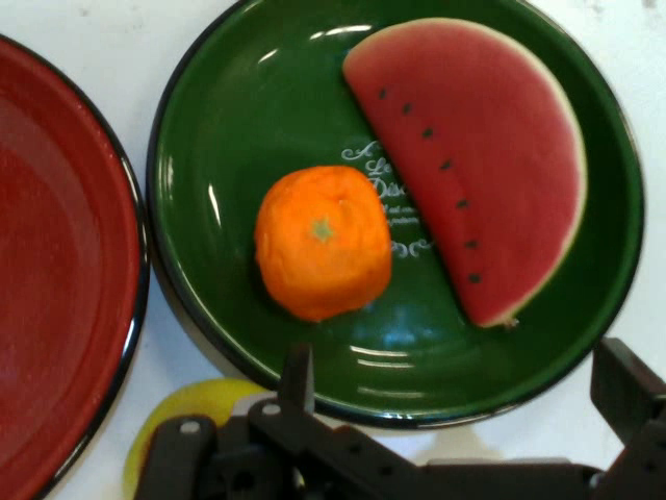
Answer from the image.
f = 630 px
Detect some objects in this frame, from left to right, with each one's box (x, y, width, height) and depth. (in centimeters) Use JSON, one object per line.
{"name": "red plate", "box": [0, 38, 149, 462], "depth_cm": 28.5}
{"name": "yellow fruit", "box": [123, 379, 143, 121], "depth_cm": 23.3}
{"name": "green plate", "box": [147, 0, 496, 427], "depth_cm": 31.2}
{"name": "orange fruit", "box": [255, 166, 136, 155], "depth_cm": 25.0}
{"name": "red watermelon slice", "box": [343, 19, 244, 307], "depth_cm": 28.1}

